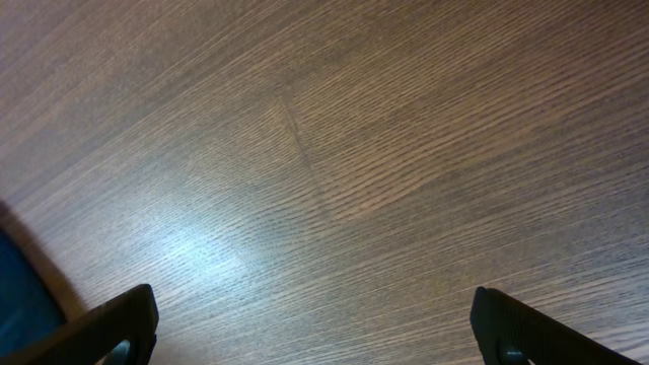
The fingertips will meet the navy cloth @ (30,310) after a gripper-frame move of 256 mm left, 151 mm down and 140 mm forward.
